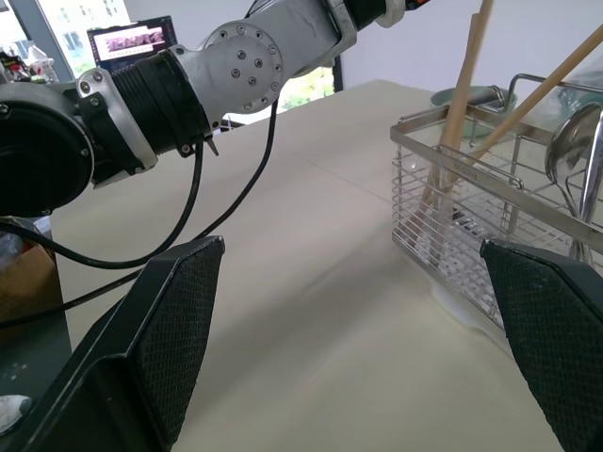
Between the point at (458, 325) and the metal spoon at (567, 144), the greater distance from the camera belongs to the point at (458, 325).
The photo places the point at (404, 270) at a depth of 36.5 centimetres.
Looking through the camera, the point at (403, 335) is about 30.5 centimetres away.
